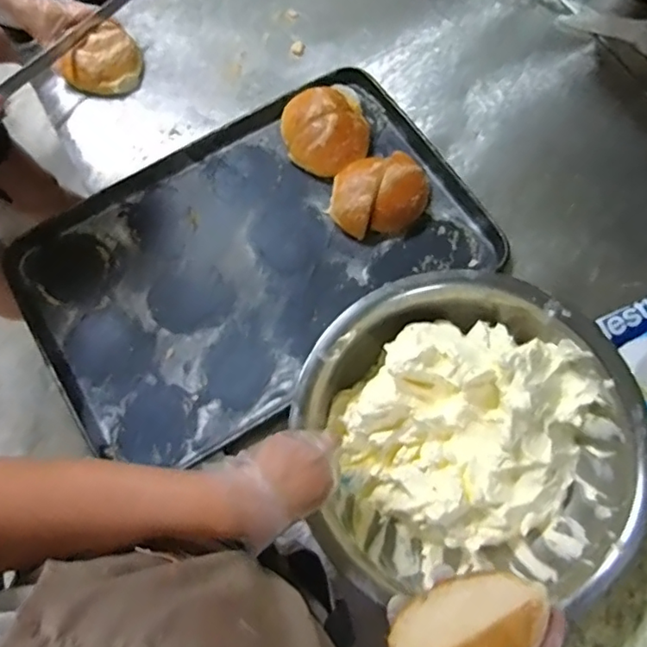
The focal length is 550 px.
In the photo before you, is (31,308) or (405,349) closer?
(405,349)

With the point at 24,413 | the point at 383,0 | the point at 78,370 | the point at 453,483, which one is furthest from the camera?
the point at 24,413

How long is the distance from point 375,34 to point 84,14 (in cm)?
45.5

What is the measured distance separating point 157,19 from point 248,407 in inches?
26.92

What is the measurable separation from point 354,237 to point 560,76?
40.9 cm

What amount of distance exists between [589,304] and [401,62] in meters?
0.47

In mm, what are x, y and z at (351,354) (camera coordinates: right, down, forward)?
(34, 38, 666)

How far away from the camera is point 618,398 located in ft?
1.97

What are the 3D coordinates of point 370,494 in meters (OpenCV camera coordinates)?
(0.057, 0.207, 0.671)

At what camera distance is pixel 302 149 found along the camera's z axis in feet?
2.61

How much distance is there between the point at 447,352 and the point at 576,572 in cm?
25.7

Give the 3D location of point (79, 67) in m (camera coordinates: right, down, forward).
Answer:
(-0.373, -0.392, 0.850)

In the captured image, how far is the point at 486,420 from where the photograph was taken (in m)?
0.63

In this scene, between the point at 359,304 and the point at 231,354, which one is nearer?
the point at 359,304

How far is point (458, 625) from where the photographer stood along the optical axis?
38.6 centimetres

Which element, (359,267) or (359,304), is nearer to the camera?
(359,304)

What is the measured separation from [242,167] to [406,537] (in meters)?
0.56

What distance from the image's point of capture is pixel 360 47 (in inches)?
35.34

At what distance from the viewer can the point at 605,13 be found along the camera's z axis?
0.87 m

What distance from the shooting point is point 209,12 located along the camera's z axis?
93.3cm

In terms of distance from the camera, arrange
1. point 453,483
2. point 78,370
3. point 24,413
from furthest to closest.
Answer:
point 24,413, point 78,370, point 453,483

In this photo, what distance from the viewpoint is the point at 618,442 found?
60.2 cm

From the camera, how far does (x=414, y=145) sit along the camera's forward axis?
817 millimetres
